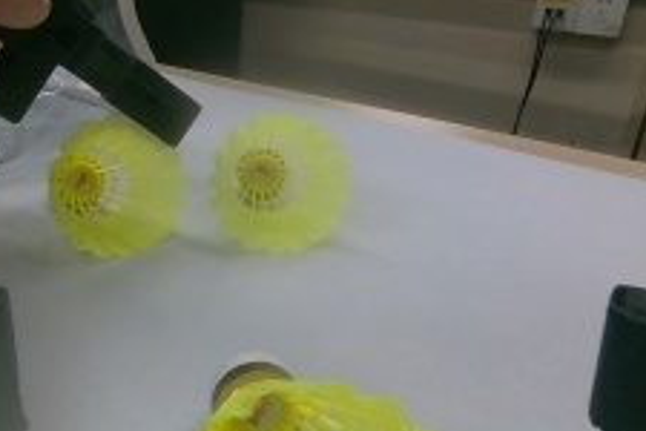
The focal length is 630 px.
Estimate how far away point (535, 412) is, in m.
0.20
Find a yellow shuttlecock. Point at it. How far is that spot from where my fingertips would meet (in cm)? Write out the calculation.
Where the fingertips would meet: pixel (298, 305), depth: about 11.2 cm
Yellow shuttlecock: pixel (116, 185), depth: about 28.5 cm
Ahead = object depth - fingertip depth = 28.5 - 11.2 = 17.3 cm
Right of the fingertips: about -6.9 cm
Down from the fingertips: about -4.5 cm
Distance = sqrt(ahead^2 + right^2 + down^2) = sqrt(17.3^2 + (-6.9)^2 + (-4.5)^2) = 19.2 cm
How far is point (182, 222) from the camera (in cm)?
31.8
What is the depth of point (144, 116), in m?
0.27
